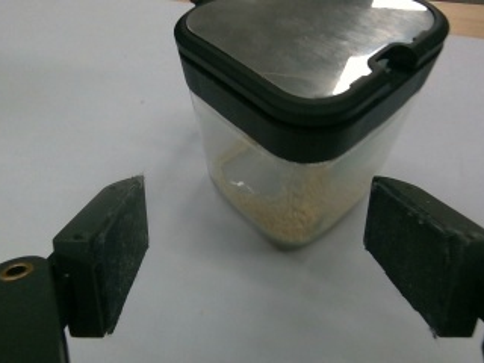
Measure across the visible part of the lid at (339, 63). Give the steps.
Actual span ≈ 6.9 cm
Opposite edges: (198, 63), (422, 63)
Apparent span = 422 − 198 = 224 px
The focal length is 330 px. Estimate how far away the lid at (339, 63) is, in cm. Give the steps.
Depth = focal length × actual span ÷ apparent span = 330 × 6.9 ÷ 224 = 10.2 cm
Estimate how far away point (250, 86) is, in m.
0.095
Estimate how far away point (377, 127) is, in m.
0.109
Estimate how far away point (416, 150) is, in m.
0.179
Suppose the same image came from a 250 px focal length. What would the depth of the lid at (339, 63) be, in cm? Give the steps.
Depth = focal length × actual span ÷ apparent span = 250 × 6.9 ÷ 224 = 7.7 cm
